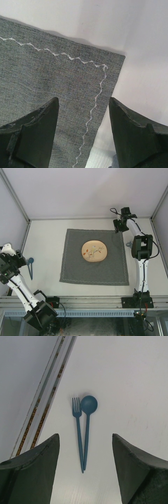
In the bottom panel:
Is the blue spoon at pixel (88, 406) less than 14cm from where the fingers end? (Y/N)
N

